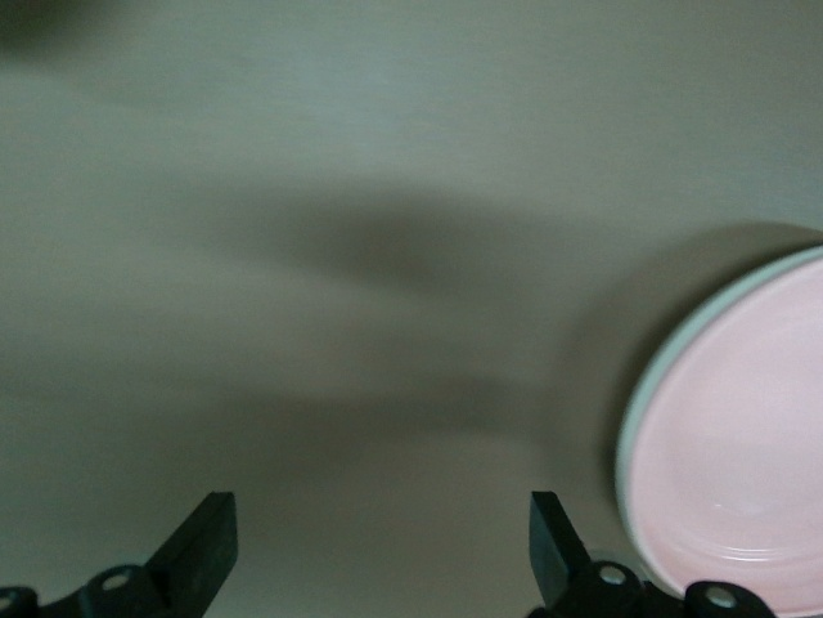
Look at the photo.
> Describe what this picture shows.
A round pink dish with a pale greenish rim sits at the right on a plain grey surface, with two black gripper fingers at the bottom and soft shadows across the middle.
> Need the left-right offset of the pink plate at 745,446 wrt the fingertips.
17.8 cm to the right
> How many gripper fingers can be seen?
Two gripper fingers
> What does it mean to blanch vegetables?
Boil briefly, then chill in ice water
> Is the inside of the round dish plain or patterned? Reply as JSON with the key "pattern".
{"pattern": "plain"}
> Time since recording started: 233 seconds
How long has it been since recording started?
It has been 233 seconds since recording started.
